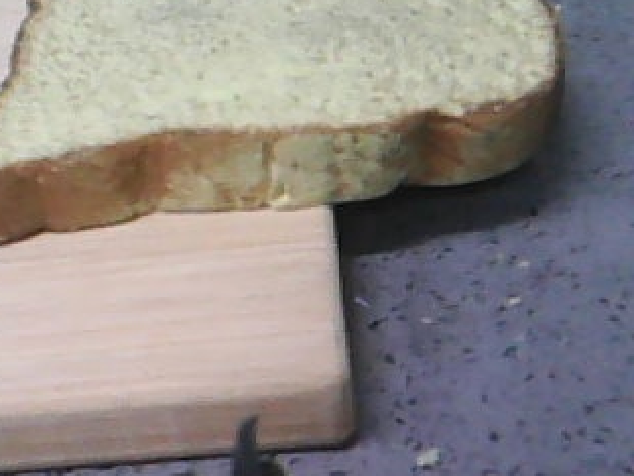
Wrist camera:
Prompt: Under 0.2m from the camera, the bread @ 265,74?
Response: No.

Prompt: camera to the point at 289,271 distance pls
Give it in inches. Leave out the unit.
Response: 8.1

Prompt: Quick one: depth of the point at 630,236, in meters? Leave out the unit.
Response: 0.232

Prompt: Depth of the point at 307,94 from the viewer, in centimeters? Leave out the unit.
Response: 23.4

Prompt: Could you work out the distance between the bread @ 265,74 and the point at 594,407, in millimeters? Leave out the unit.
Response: 109

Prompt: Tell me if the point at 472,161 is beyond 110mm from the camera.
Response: Yes.

